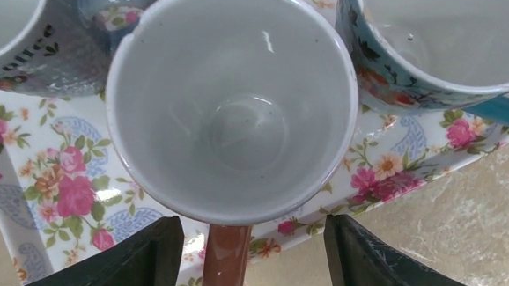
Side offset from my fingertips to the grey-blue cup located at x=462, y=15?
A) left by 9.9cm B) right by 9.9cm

B) right by 9.9cm

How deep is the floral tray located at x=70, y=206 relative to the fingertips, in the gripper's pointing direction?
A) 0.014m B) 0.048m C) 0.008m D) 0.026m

B) 0.048m

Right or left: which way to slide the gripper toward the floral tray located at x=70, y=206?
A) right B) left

B) left

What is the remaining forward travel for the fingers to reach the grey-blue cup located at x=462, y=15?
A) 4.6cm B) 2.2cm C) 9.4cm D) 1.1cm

C) 9.4cm

